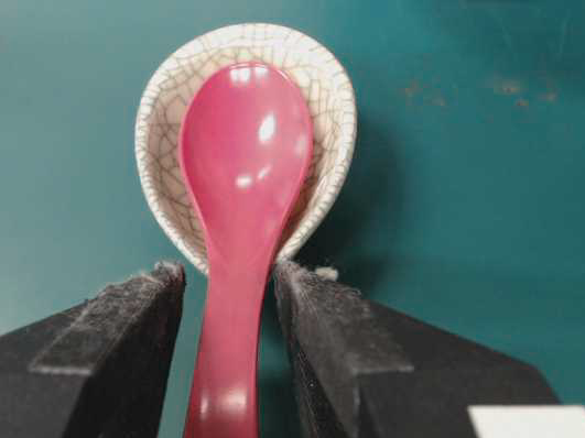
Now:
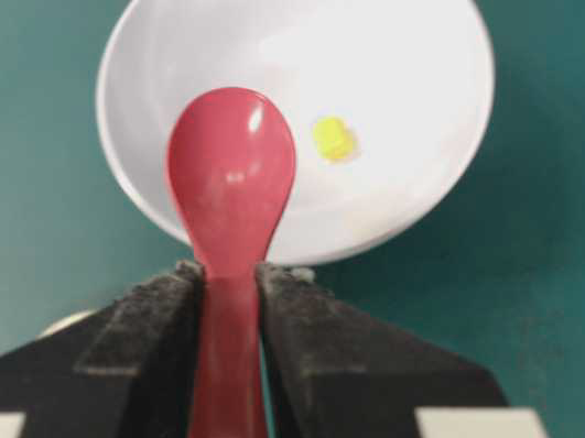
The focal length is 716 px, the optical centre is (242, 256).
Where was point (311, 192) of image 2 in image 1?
out of view
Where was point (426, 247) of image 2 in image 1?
out of view
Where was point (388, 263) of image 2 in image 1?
out of view
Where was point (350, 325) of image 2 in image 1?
on the gripper
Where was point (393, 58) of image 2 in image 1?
out of view
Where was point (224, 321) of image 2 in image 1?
moved
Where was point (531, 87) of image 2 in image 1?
out of view
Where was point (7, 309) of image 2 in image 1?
[135, 70]
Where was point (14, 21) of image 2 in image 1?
out of view
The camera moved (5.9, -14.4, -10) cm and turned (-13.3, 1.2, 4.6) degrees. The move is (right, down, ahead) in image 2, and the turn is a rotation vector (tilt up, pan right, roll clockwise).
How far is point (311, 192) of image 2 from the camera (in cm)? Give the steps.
Same point in image 1: out of view, so can't triangulate
Depth by eye ≈ 31.1 cm
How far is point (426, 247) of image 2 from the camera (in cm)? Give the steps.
Same point in image 1: out of view, so can't triangulate
Depth by eye ≈ 31.3 cm
